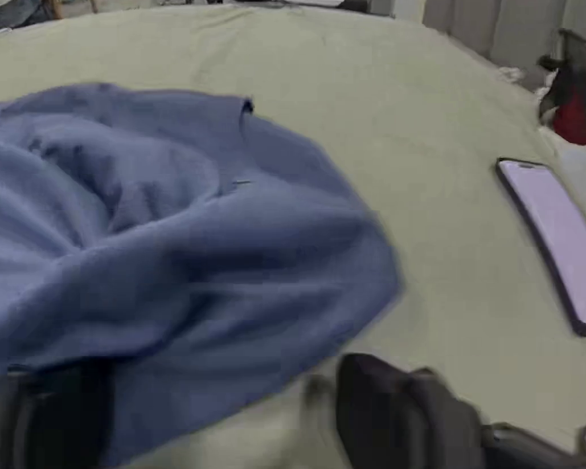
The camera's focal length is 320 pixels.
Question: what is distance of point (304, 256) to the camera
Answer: 13.4 cm

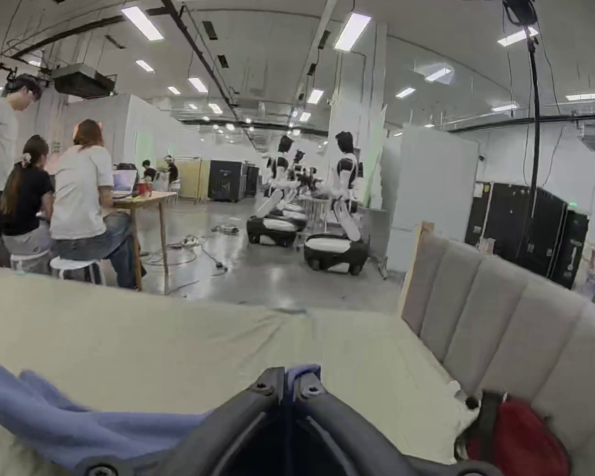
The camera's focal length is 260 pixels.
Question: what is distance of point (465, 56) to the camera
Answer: 464.8 cm

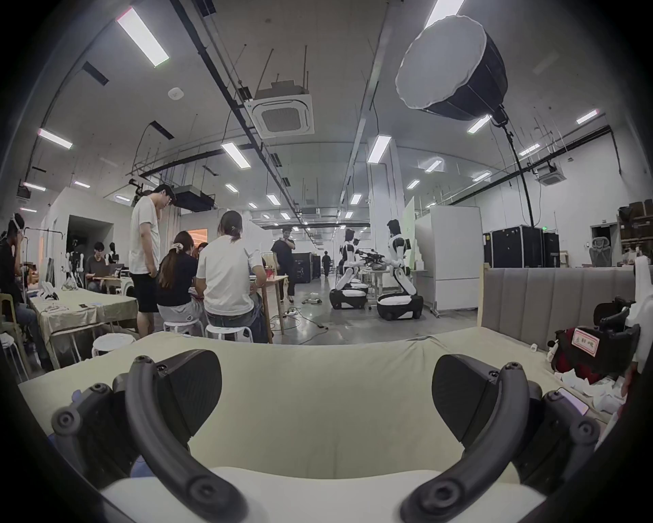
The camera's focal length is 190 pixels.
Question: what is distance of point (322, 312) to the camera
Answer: 339.5 cm

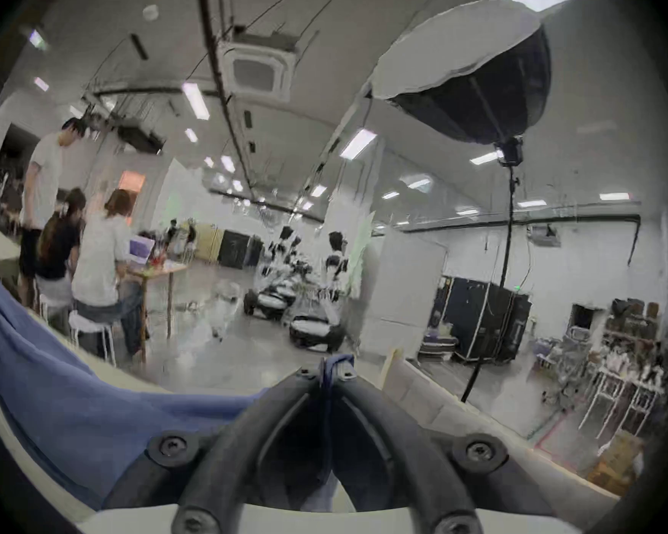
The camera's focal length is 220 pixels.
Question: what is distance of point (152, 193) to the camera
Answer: 461.6 cm

